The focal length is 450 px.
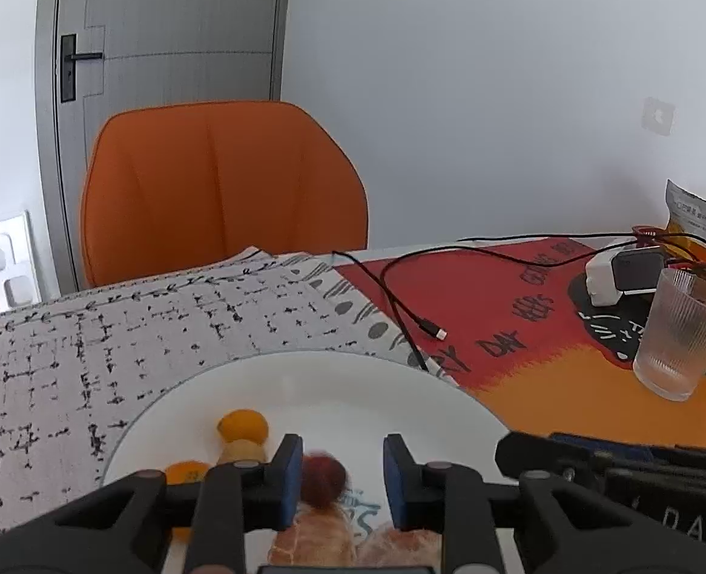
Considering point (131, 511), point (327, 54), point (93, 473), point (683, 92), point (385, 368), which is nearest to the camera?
point (131, 511)

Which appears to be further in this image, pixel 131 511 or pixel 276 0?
pixel 276 0

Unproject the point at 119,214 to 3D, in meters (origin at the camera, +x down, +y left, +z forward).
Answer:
(-0.105, 0.313, 0.549)

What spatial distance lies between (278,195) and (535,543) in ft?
2.37

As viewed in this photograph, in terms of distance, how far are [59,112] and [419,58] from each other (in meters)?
1.13

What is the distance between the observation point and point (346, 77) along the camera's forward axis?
1.25 meters

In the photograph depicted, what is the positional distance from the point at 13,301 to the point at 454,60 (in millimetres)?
1572

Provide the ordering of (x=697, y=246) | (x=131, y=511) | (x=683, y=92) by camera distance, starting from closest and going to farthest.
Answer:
(x=131, y=511) → (x=697, y=246) → (x=683, y=92)

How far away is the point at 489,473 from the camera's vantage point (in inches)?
8.34

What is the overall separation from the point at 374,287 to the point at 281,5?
1.48 m

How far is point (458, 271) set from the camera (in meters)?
0.52

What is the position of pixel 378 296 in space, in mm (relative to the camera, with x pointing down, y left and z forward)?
(9, -23, 416)

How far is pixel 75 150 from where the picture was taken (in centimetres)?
126.5

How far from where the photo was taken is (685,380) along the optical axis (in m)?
0.32

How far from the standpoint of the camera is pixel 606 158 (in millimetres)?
657

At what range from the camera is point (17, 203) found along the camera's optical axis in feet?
3.97

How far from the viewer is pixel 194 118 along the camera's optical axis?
671 millimetres

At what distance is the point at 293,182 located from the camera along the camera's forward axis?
0.75 metres

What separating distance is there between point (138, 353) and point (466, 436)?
0.776 feet

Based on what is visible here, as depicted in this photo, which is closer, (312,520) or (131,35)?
(312,520)

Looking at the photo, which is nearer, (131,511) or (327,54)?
(131,511)

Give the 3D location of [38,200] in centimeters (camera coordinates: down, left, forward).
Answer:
(-32.8, 106.8, 125.5)

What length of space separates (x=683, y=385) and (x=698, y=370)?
0.80 inches
